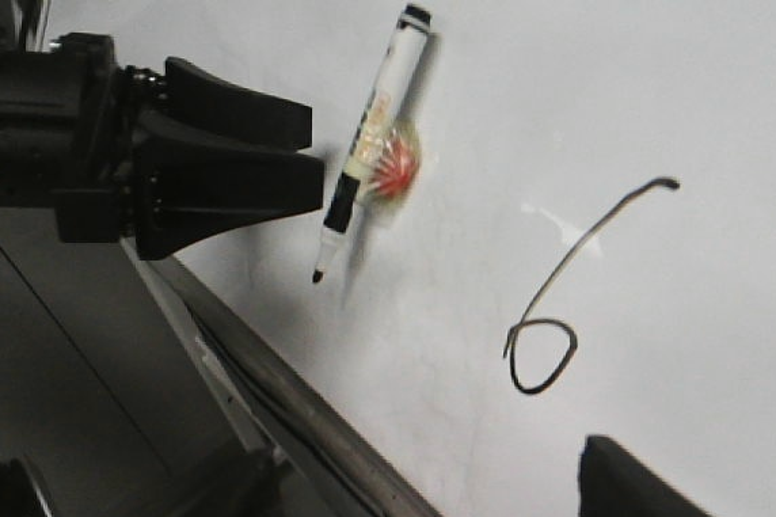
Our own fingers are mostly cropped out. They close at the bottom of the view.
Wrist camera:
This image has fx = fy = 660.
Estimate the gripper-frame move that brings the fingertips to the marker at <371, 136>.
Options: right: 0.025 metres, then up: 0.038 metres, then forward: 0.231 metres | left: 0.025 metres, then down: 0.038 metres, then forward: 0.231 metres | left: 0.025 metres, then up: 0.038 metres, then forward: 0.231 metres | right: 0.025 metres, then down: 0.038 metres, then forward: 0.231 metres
left: 0.025 metres, then up: 0.038 metres, then forward: 0.231 metres
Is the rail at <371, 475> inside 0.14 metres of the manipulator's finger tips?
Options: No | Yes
No
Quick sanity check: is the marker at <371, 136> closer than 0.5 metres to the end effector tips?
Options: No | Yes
Yes
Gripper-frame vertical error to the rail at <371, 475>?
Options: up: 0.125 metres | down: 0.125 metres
down: 0.125 metres
